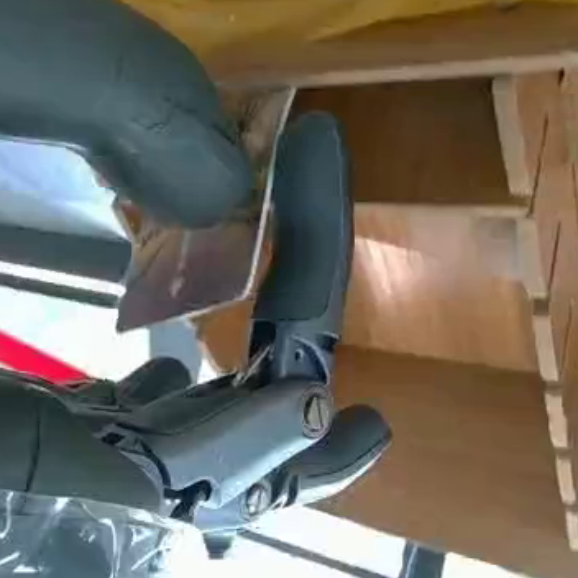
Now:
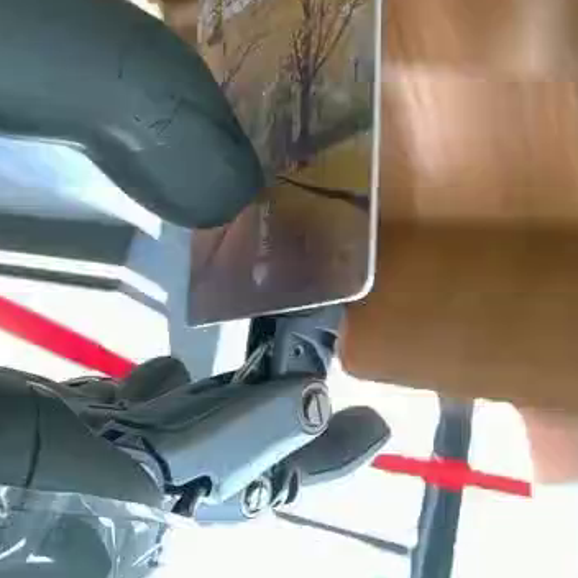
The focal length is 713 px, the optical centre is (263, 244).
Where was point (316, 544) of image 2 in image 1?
[299, 572]
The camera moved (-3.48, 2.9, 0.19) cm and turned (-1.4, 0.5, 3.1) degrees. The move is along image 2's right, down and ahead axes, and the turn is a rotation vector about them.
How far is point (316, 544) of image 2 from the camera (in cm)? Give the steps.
Same point in image 1: (299, 572)
Lens distortion: small
Without the rotation = (299, 572) rotated by (1.4, -0.5, -3.1) degrees = (309, 549)
Disparity in x = 309 - 316 = -7 px, too small to triangulate
Depth by eye ≈ 367.2 cm
